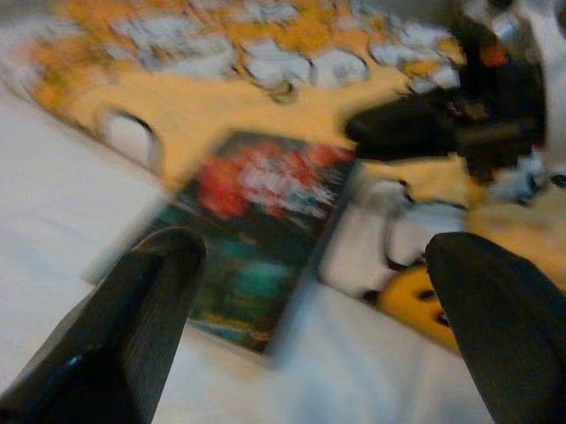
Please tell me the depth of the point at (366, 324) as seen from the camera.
22.6 cm, roughly.
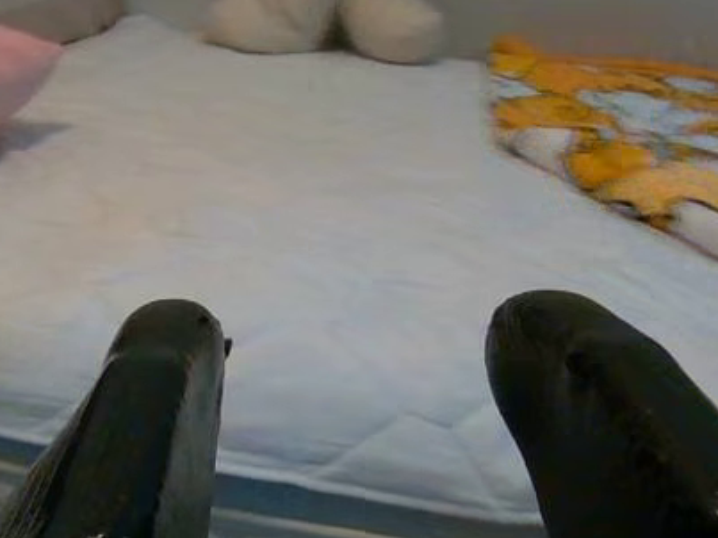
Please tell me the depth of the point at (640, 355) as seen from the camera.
7.9 cm, roughly.
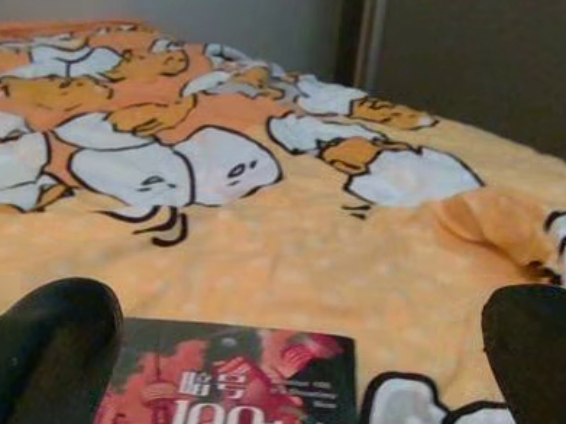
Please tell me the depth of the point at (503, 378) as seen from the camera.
9.9 cm, roughly.
